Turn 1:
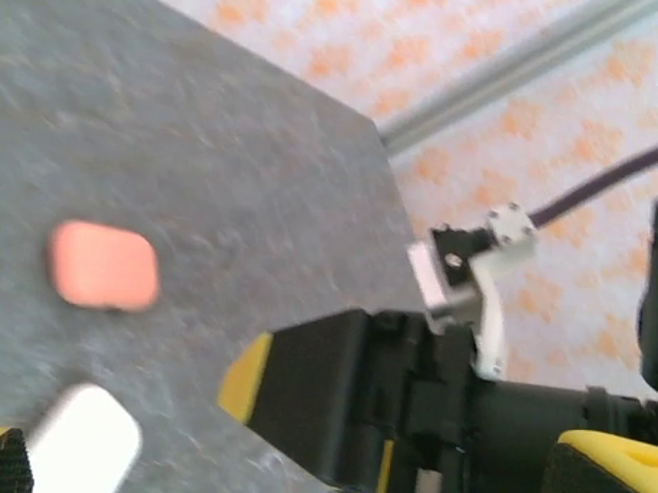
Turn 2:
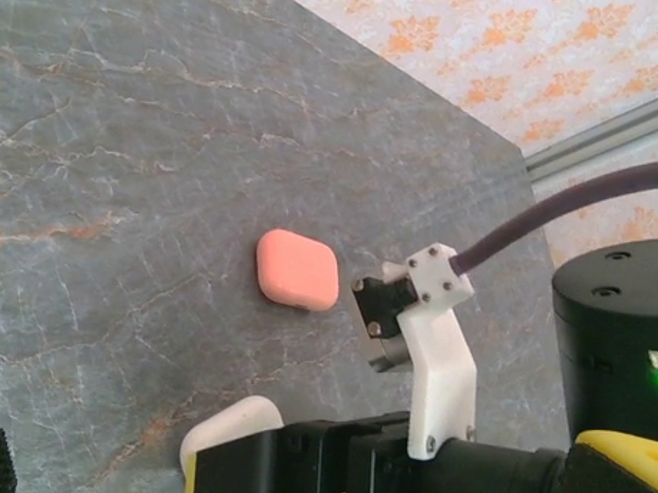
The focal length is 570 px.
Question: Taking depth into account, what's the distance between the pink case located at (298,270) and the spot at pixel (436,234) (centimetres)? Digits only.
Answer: 22

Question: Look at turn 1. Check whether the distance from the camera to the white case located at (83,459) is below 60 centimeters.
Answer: yes

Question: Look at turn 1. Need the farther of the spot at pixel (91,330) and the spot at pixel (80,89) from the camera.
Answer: spot at pixel (80,89)

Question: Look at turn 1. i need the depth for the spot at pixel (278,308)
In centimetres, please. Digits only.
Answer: 42

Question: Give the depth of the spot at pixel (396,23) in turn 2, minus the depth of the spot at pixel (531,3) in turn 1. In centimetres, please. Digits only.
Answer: -10

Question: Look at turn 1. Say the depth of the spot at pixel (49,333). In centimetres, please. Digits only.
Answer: 26

